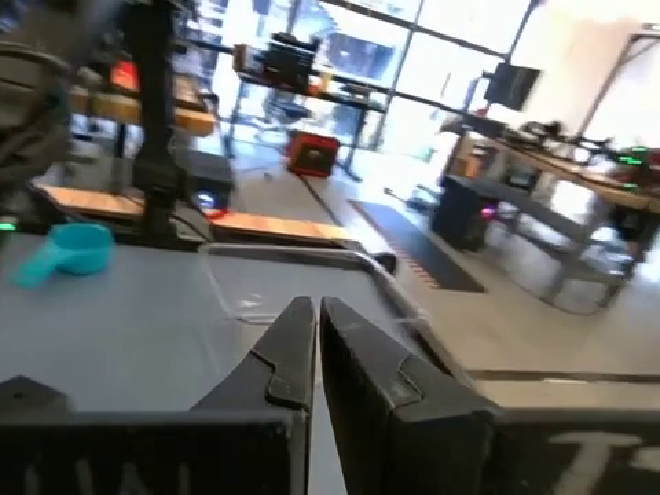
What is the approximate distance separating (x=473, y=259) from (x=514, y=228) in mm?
597

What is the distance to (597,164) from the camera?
12.166 ft

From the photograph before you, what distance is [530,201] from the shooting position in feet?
12.600

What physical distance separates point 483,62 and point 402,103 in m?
0.996

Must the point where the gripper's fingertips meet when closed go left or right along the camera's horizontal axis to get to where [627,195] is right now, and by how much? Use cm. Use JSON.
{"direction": "right", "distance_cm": 191.8}

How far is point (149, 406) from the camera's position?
1.352 feet

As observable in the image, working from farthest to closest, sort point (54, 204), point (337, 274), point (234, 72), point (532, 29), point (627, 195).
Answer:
point (532, 29) > point (234, 72) > point (627, 195) > point (337, 274) > point (54, 204)

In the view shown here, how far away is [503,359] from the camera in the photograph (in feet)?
8.521

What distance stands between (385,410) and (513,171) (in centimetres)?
456.4

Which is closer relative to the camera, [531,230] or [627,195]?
[627,195]

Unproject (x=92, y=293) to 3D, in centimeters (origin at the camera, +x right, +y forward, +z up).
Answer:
(-31.1, 55.8, -6.1)

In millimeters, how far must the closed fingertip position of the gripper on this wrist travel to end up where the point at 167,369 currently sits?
415

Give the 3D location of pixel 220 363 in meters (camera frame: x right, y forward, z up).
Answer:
(-0.125, 0.499, -0.132)

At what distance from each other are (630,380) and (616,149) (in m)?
1.835

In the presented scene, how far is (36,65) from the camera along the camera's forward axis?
260mm

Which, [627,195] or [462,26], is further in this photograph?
[462,26]

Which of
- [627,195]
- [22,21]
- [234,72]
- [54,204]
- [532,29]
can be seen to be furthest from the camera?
[532,29]

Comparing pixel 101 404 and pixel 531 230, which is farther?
pixel 531 230

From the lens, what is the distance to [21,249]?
599 mm

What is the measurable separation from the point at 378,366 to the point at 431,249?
12.710 ft

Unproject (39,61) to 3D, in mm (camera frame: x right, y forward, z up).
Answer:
(-182, 260, 117)

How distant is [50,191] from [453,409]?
872mm

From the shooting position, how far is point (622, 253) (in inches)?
145.26

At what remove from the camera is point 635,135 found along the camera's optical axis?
409.3 cm

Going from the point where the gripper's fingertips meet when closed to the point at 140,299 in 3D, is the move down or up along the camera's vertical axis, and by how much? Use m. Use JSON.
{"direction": "down", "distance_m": 0.050}

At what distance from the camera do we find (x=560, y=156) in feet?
13.107

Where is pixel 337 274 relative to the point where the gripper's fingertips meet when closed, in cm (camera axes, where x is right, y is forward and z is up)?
(1.2, 69.2, -2.9)
